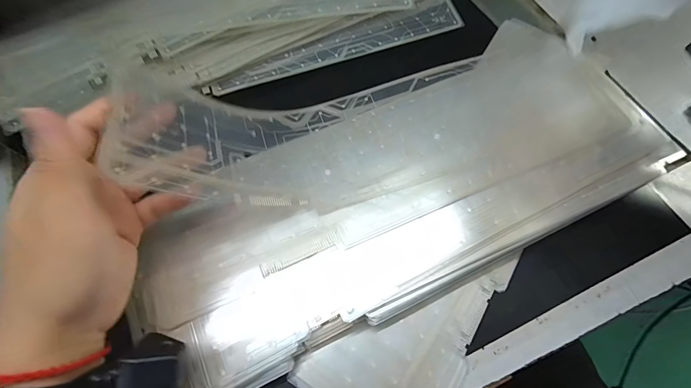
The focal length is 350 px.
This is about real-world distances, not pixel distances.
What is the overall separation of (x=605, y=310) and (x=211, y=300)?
0.302m

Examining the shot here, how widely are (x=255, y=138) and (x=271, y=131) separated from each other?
19 millimetres

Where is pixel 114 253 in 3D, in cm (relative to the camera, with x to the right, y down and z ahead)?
(-13.3, 3.4, 19.8)

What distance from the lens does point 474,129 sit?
11.65 inches

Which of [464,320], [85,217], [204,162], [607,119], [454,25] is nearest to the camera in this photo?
[85,217]

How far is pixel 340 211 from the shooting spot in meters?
0.272

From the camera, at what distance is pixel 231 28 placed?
332mm

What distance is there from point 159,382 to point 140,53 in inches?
10.84

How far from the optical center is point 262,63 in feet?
1.176

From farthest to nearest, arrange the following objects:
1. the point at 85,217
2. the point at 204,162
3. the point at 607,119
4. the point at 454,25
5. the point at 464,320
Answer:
the point at 454,25 > the point at 607,119 > the point at 464,320 > the point at 204,162 > the point at 85,217

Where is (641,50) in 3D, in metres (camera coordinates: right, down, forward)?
(0.315, -0.153, 0.367)

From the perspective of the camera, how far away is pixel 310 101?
418 millimetres

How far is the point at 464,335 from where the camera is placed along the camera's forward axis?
0.260m

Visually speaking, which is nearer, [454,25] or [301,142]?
[301,142]

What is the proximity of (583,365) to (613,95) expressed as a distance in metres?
0.395

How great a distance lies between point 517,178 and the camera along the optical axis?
10.91 inches

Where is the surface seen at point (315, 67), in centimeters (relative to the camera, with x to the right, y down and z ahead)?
(-3.2, -13.2, 36.0)

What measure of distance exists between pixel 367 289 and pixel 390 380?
0.220 ft

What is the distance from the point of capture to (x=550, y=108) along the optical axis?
30.0 centimetres

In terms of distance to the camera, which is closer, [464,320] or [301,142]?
[464,320]

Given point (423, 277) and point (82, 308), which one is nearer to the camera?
point (82, 308)

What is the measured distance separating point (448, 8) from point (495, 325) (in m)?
0.332

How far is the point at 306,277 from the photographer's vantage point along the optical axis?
0.843 feet
